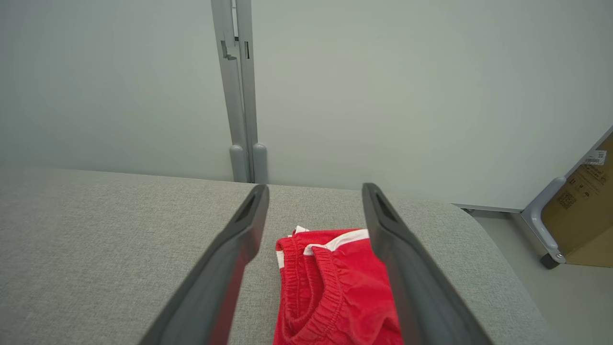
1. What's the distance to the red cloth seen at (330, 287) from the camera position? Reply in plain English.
Maybe 7.8 inches.
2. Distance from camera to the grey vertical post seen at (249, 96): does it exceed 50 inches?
no
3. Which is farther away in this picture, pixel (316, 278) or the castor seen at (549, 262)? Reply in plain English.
The more distant is the castor seen at (549, 262).
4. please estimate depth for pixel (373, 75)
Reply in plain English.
It's 19.8 inches away.
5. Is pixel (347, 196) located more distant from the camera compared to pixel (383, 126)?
no
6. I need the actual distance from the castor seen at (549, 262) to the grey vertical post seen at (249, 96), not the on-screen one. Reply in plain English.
About 40.5 inches.
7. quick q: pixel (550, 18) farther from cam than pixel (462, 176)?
no
